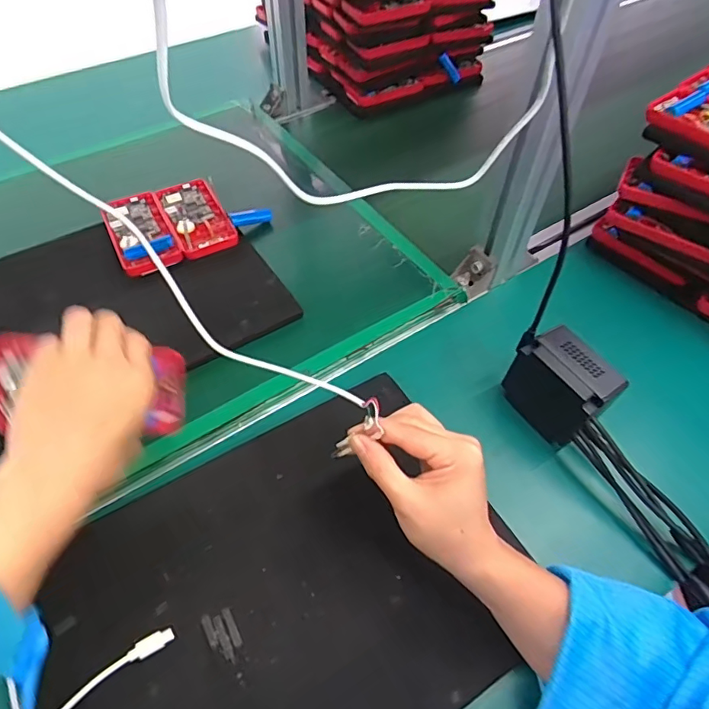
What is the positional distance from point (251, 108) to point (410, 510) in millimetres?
683

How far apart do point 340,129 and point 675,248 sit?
1.757 ft

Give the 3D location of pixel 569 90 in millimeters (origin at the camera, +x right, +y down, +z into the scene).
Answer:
(169, -208, 394)

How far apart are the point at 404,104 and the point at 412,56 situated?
7.2 cm

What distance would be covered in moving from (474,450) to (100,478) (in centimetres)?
22.0

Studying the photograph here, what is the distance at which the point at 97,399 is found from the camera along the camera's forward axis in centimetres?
29.8

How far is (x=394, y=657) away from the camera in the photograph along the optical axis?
34.9 centimetres

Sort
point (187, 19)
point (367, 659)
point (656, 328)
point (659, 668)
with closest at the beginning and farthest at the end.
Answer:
point (659, 668) < point (367, 659) < point (656, 328) < point (187, 19)

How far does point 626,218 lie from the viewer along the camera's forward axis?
1.766 ft

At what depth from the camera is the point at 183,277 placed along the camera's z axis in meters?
0.534

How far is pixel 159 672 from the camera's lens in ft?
1.113

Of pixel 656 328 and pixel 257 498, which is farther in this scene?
pixel 656 328

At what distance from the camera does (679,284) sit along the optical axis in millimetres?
557

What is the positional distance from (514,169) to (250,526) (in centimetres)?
39.0

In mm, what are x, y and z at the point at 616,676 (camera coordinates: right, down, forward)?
(155, 190, 296)

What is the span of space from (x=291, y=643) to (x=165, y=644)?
0.087m

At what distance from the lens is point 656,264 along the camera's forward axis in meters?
0.564

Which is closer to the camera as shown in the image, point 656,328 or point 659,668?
point 659,668

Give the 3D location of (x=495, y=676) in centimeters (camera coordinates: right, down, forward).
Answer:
(9.5, 21.7, 33.7)

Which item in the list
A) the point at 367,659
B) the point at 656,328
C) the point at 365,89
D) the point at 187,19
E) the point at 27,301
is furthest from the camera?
the point at 187,19

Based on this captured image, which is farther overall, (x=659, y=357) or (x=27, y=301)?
(x=659, y=357)

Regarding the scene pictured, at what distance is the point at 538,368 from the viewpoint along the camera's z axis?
42.7 cm

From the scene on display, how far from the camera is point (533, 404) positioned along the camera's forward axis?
1.490 feet
